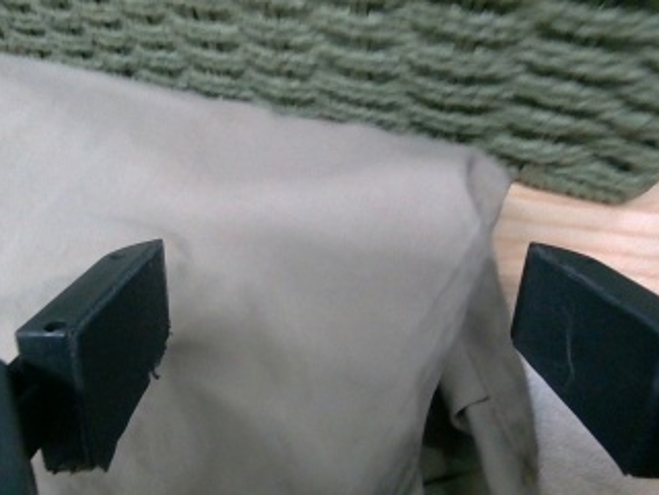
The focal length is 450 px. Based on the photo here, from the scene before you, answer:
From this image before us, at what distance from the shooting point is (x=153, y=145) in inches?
5.64

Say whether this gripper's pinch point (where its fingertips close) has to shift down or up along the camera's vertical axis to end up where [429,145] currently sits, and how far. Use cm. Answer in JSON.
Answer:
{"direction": "up", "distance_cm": 3.8}

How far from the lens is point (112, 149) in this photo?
142mm

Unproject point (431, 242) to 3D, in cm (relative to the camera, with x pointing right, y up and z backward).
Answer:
(2.3, 0.1, -10.5)

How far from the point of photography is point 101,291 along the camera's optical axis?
71 millimetres

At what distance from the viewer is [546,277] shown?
0.09 metres

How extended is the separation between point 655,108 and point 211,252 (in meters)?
0.11

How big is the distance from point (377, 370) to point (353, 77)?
0.289ft

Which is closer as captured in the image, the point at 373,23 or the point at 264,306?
the point at 264,306

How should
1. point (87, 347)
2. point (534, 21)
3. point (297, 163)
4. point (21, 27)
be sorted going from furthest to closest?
point (21, 27), point (297, 163), point (534, 21), point (87, 347)

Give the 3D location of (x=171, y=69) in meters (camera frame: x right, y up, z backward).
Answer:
(-0.058, 0.066, -0.161)

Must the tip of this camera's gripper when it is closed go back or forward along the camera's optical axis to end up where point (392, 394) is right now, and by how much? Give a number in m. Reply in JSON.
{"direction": "back", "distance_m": 0.025}

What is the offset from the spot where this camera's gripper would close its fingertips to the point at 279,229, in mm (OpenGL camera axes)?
(-13, 11, 0)

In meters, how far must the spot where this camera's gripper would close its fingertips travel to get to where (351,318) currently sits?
0.02

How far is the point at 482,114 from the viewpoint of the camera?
13.0 cm

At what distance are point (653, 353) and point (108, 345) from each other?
0.08 m

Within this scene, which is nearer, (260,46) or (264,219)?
(264,219)

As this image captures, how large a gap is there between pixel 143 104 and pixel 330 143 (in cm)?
6.7

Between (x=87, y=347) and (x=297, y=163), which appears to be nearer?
(x=87, y=347)

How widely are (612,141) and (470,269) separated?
5.7cm

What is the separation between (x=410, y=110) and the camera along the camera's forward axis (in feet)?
0.45

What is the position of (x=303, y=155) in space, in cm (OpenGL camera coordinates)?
(-0.8, 2.7, -13.2)

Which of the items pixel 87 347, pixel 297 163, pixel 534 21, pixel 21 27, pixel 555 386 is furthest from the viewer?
pixel 21 27

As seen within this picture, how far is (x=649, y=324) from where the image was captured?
6.8 centimetres

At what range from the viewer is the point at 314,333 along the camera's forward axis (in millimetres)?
95

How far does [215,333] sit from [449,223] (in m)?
0.06

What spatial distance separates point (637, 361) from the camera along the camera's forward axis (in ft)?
0.23
